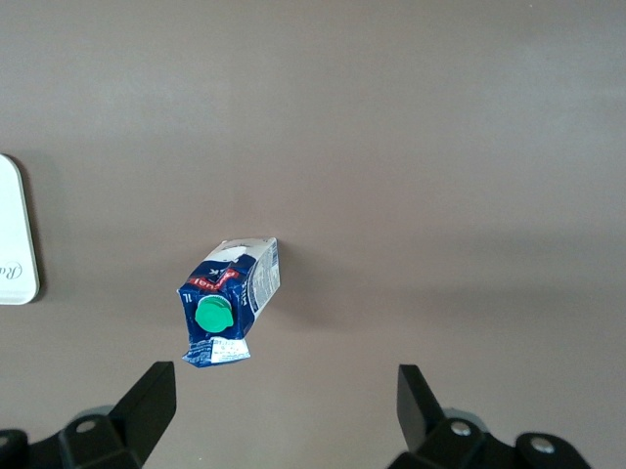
1. At which pixel can you see the milk, and how far away, in m?
column 230, row 304, 0.344 m
2. How far is it from pixel column 21, row 424 over to pixel column 433, row 96? Tell me briefly.
Roughly 0.806 m in a straight line.
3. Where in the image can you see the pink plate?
No pink plate in view, so I can't say.
